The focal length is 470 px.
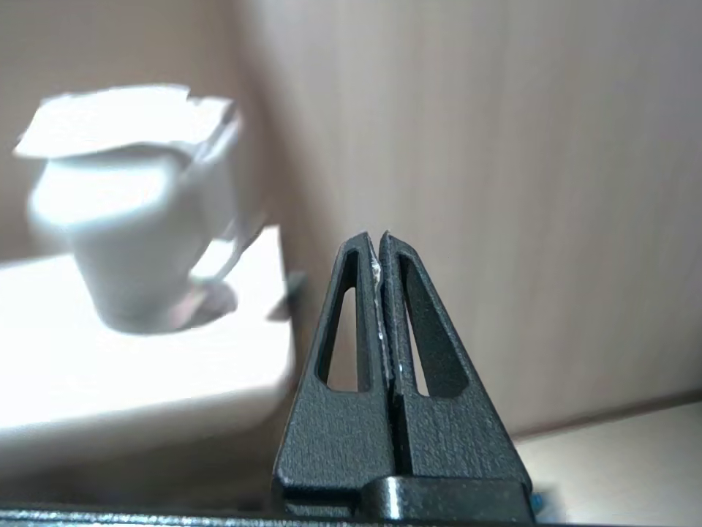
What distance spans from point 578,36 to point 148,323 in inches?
25.44

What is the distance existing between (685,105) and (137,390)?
0.852m

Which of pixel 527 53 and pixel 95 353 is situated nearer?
pixel 95 353

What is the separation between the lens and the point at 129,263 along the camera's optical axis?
38.1 centimetres

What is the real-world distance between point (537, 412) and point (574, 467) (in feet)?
0.475

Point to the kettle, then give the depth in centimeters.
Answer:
(119, 220), 36.0 centimeters

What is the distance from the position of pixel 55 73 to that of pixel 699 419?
1533mm

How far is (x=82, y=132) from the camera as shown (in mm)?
338

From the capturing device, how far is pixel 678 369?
1.202m

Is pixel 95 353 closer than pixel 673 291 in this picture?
Yes

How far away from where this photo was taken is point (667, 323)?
106.5 centimetres

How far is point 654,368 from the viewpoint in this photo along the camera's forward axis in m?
1.176

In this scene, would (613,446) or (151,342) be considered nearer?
(151,342)

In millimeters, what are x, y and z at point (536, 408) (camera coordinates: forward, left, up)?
(1196, -464, -364)

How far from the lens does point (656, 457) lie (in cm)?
113.4

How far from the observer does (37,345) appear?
41.7cm

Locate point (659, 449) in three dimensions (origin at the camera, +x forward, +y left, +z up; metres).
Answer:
(1.147, -0.742, -0.448)

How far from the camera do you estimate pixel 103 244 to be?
0.367m
